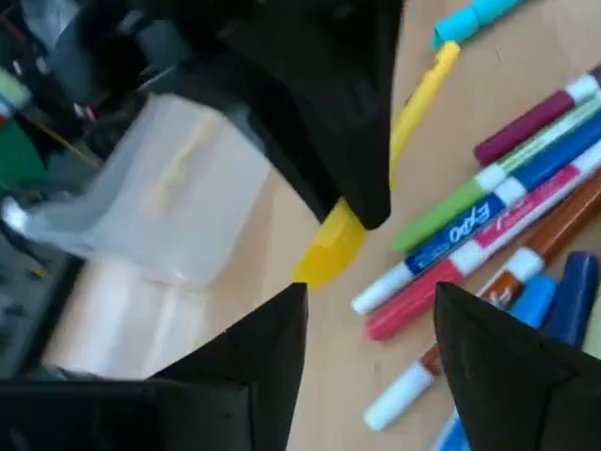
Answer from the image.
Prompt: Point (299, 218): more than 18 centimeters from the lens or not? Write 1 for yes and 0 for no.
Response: 1

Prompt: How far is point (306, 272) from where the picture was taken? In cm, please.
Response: 13.2 centimeters

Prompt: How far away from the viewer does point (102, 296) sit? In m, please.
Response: 0.366 meters

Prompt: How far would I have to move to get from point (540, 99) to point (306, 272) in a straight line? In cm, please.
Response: 14.9 centimeters

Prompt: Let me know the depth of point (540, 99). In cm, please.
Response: 18.7 centimeters

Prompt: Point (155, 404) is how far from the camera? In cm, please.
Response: 3.9 centimeters

